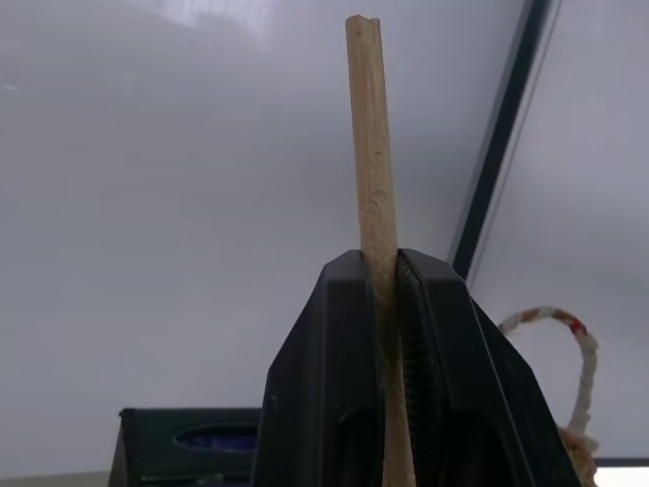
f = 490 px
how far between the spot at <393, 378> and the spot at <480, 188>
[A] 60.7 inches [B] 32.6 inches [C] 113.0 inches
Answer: [B]
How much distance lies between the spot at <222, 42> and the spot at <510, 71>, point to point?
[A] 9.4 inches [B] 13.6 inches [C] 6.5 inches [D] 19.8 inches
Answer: [D]
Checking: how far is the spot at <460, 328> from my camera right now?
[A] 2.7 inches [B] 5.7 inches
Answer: [A]
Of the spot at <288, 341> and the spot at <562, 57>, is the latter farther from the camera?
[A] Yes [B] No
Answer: [A]
